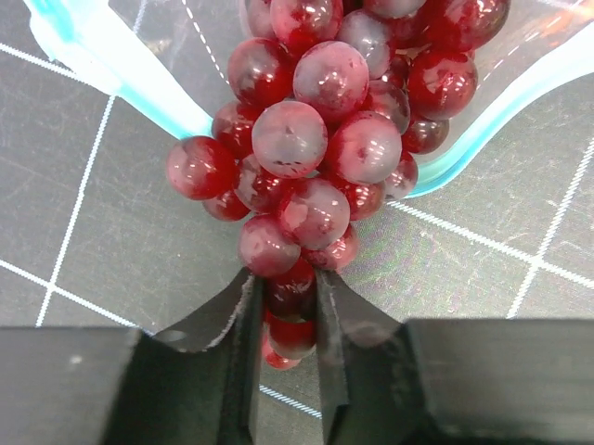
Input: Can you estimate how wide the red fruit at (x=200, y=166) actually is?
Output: 0.8 inches
